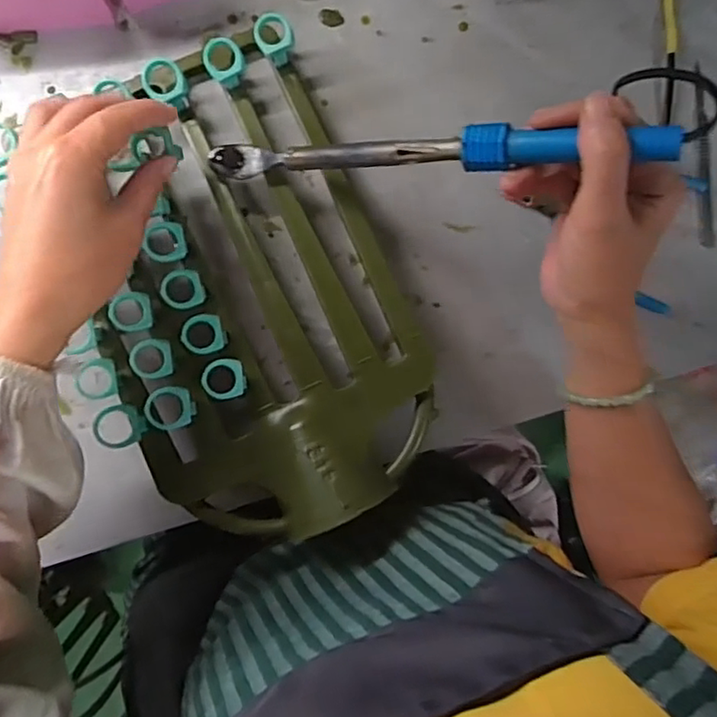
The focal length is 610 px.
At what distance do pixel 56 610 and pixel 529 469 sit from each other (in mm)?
905

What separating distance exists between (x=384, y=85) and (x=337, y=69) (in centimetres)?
3.7

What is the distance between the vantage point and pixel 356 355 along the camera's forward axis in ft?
1.349

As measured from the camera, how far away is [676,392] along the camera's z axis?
2.973 feet

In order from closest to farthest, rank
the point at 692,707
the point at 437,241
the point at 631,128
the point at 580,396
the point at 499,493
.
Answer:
the point at 692,707, the point at 631,128, the point at 580,396, the point at 437,241, the point at 499,493

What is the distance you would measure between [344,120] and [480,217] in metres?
0.124

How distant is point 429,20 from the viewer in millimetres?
458

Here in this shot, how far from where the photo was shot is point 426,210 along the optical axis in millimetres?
452

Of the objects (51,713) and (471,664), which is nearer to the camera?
(471,664)

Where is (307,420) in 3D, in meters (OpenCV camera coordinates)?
(-0.034, 0.041, 0.402)

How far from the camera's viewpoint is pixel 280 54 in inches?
16.56

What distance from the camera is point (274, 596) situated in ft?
1.345

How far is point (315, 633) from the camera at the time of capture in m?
0.350

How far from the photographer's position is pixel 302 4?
0.447 m

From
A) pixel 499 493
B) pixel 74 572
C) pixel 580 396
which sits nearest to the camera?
pixel 580 396

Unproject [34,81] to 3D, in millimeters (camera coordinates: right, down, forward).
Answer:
(-228, -195, 430)

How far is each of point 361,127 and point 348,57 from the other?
0.053 m

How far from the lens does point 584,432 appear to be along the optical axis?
40.3 cm

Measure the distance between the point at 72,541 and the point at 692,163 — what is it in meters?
0.547

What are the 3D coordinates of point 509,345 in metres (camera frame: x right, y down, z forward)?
(0.113, -0.010, 0.456)

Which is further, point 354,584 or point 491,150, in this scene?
point 354,584

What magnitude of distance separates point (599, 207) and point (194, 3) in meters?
0.323

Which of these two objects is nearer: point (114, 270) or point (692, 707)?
point (692, 707)
